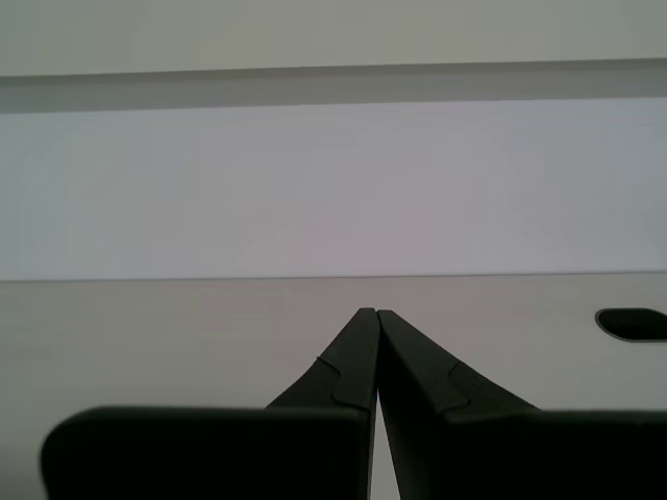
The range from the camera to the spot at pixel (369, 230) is 0.50m.
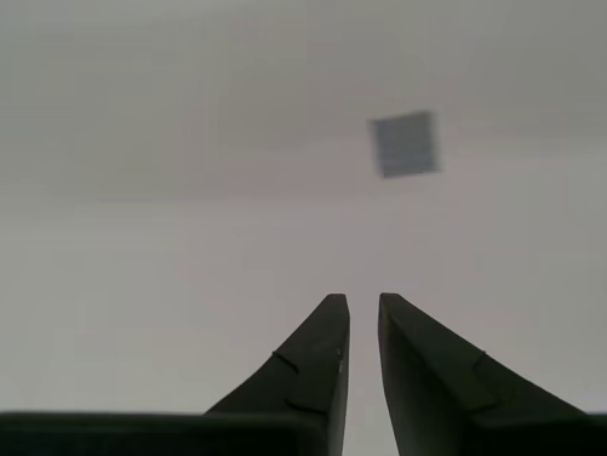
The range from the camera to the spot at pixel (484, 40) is 0.18m.
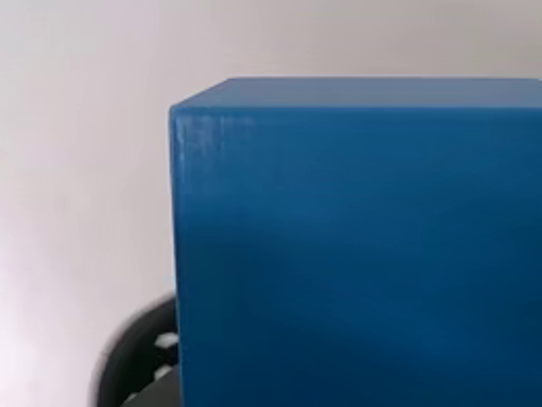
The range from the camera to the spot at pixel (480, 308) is 0.07m.
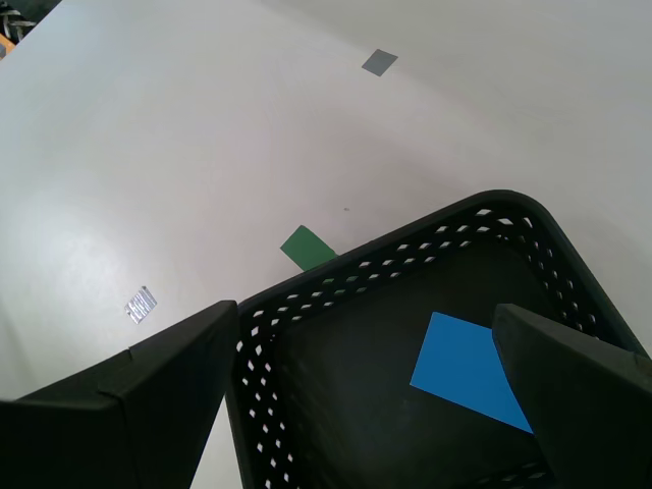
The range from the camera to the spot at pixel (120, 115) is 0.44m.
